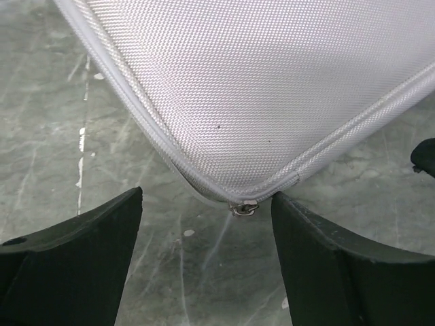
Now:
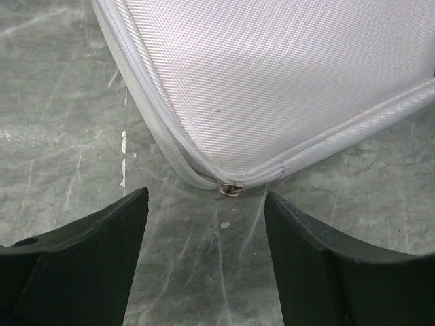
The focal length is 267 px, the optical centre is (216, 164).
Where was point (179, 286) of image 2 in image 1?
[134, 295]
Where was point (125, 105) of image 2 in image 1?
[85, 101]
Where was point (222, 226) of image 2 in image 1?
[185, 234]
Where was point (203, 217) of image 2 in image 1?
[165, 223]
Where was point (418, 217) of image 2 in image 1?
[413, 234]
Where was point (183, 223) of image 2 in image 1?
[142, 229]
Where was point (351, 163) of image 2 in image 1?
[337, 171]
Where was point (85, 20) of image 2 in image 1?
[46, 8]
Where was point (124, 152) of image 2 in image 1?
[81, 150]
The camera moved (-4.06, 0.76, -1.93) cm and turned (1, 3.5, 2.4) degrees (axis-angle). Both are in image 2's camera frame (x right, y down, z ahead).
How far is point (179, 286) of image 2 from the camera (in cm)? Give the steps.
Match in image 1: (134, 295)
Lens distortion: small
Corrected for the turn = (134, 295) rotated by (-1, -3.5, -2.4) degrees = (121, 307)
Disparity in x = 121 - 179 = -58 px
Pixels from centre = 121 - 216 = -95 px
Depth = (focal length * move right - pixels from centre * move ahead) / disparity = (267 * (-4.06) - (-95) * (-1.93)) / (-58) = (-1084.02 - 183.35) / (-58) = -1267.37 / (-58) = 21.9 cm
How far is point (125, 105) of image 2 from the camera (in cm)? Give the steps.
Match in image 1: (85, 101)
Lens distortion: small
Corrected for the turn = (85, 101) rotated by (-1, -3.5, -2.4) degrees = (62, 110)
Disparity in x = 62 - 125 = -63 px
Pixels from centre = 62 - 216 = -154 px
Depth = (focal length * move right - pixels from centre * move ahead) / disparity = (267 * (-4.06) - (-154) * (-1.93)) / (-63) = (-1084.02 - 297.22) / (-63) = -1381.24 / (-63) = 21.9 cm
